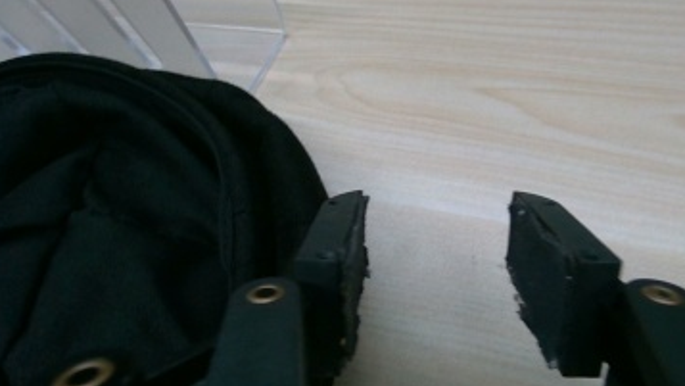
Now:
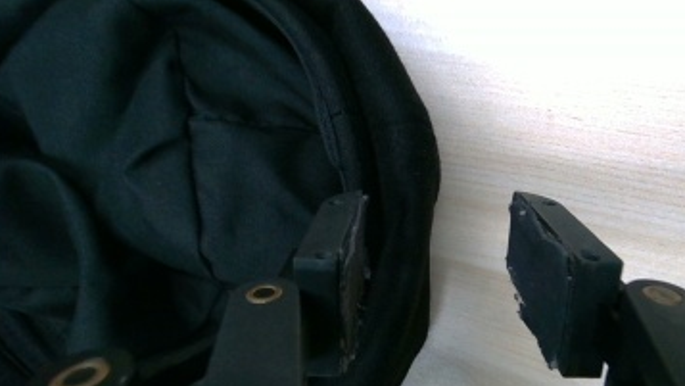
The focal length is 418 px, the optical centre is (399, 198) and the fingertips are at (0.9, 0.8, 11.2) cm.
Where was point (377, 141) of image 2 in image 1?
[280, 243]
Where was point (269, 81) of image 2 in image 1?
[184, 195]
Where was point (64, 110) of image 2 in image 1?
out of view
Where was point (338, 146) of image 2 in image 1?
[234, 246]
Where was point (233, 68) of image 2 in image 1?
[148, 178]
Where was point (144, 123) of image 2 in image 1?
[13, 205]
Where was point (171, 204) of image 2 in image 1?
out of view
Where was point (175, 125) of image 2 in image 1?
[50, 212]
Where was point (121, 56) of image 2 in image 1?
[27, 148]
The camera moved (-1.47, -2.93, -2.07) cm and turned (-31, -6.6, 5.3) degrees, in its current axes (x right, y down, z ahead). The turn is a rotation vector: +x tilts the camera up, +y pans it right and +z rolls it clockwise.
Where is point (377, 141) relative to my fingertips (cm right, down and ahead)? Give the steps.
In image 1: (280, 243)
Lens distortion: small
Corrected for the turn = (280, 243) rotated by (31, 6.6, -5.3) degrees = (317, 16)
Disparity in y = 16 - 141 = -125 px
Pixels from centre = 16 - 198 = -182 px
Depth = (focal length · move down - pixels from centre · move ahead) / disparity = (418 · (-2.93) - (-182) · (-2.07)) / (-125) = (-1224.74 - 376.74) / (-125) = -1601.48 / (-125) = 12.8 cm
Right of the camera = (x - centre x) · depth / focal length = (377 - 399) · 12.8 / 418 = -0.7 cm
Down from the camera = (y - centre y) · depth / focal length = (141 - 198) · 12.8 / 418 = -1.7 cm
From the fingertips = (right, down, depth) - fingertips = (-0.7, -1.7, 12.8) - (0.9, 0.8, 11.2) = (-1.6, -2.5, 1.6) cm
Between the fingers? no
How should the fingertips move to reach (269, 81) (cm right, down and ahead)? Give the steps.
In image 1: (184, 195)
Lens distortion: small
Corrected for the turn = (184, 195) rotated by (31, 6.6, -5.3) degrees = (205, -28)
Disparity in y = -28 - 81 = -109 px
Pixels from centre = -28 - 198 = -226 px
Depth = (focal length · move down - pixels from centre · move ahead) / disparity = (418 · (-2.93) - (-226) · (-2.07)) / (-109) = (-1224.74 - 467.82) / (-109) = -1692.56 / (-109) = 15.5 cm
Right of the camera = (x - centre x) · depth / focal length = (269 - 399) · 15.5 / 418 = -4.8 cm
Down from the camera = (y - centre y) · depth / focal length = (81 - 198) · 15.5 / 418 = -4.3 cm
From the fingertips = (right, down, depth) - fingertips = (-4.8, -4.3, 15.5) - (0.9, 0.8, 11.2) = (-5.7, -5.1, 4.3) cm
Between the fingers? no
